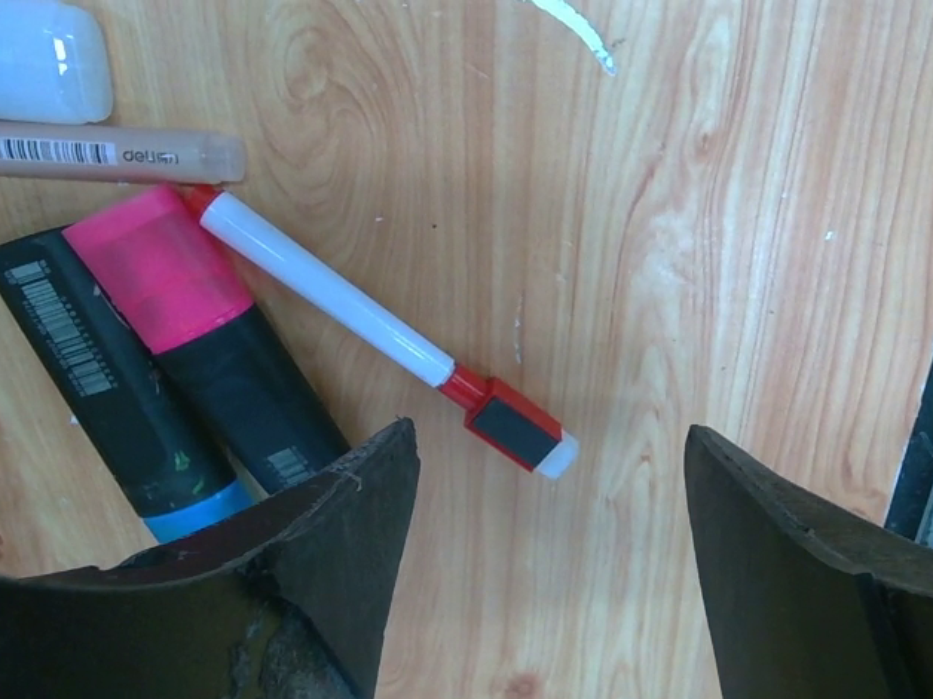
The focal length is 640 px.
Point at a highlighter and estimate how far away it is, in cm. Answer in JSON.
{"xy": [158, 263], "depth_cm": 14.1}
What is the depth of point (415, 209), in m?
0.156
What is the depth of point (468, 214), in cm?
15.7
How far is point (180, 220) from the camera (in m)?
0.142
